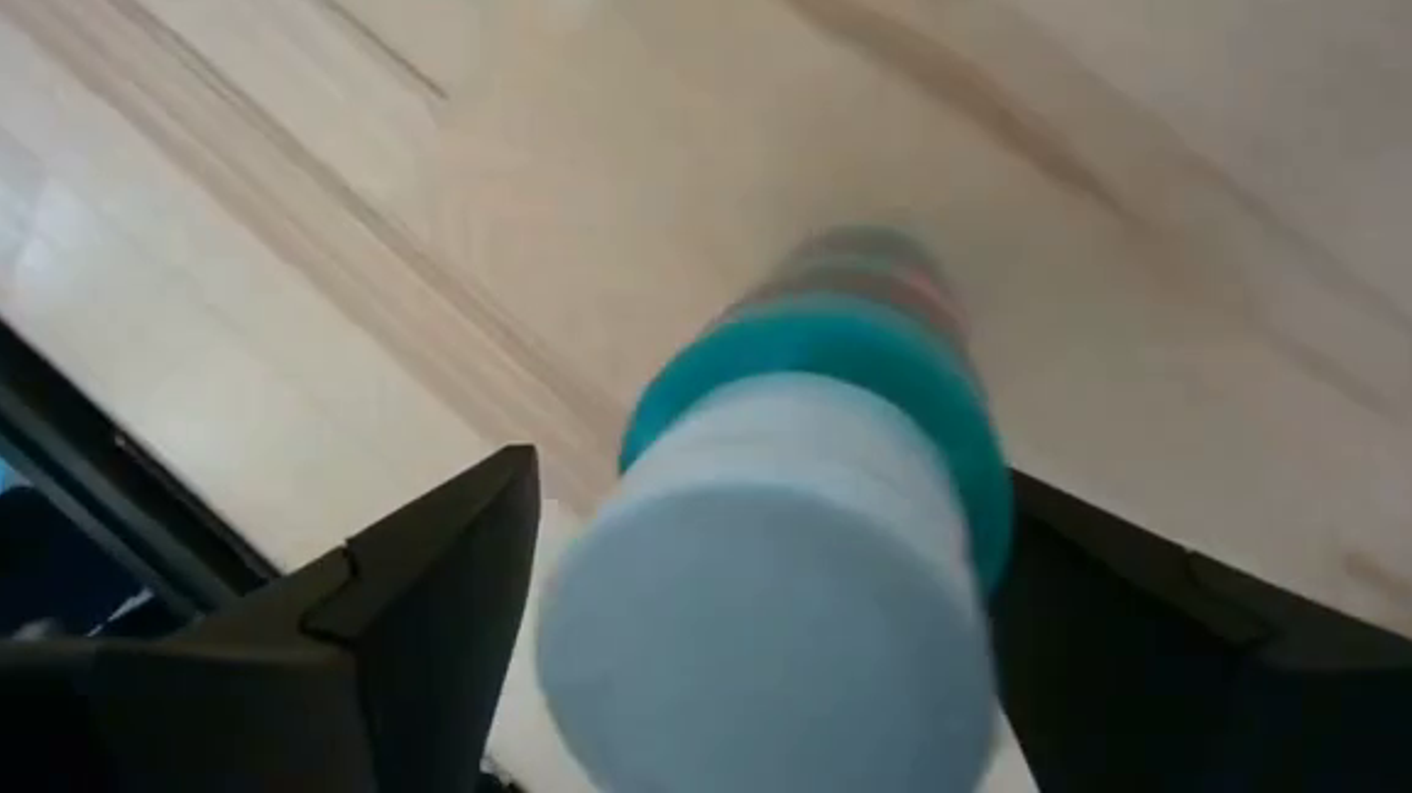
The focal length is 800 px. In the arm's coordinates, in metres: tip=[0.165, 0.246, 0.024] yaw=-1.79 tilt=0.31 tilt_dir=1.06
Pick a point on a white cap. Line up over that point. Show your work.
White cap: at (750, 610)
Spot straight below the gripper: (748, 482)
Offset right in the picture ≈ 0.010 m
Offset up in the picture ≈ 0.015 m (measured parallel to the ground, though from here the point appears below the landing spot)
Picture right, in the arm's axes = (cos(yaw), sin(yaw)) = (cos(-1.79), sin(-1.79)) = (-0.217, -0.976)
Picture up, in the arm's axes = (-sin(yaw), cos(yaw)) = (0.976, -0.217)
Move = offset right × picture right + offset up × picture up = 0.010 × (-0.217, -0.976) + 0.015 × (0.976, -0.217) = (0.012, -0.013) m
New position = tip + move = (0.165, 0.246) + (0.012, -0.013) = (0.177, 0.233) m
Distance to move = √(0.012² + (-0.013)²) = 0.018 m
Lined up already (within 0.02 m)? 0.018 < 0.02, so yes
